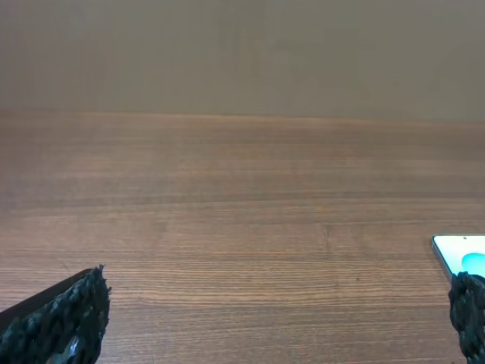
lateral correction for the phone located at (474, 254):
right
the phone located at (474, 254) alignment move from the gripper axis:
right 18.0 centimetres / down 16.3 centimetres
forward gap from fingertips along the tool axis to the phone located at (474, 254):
20.5 centimetres
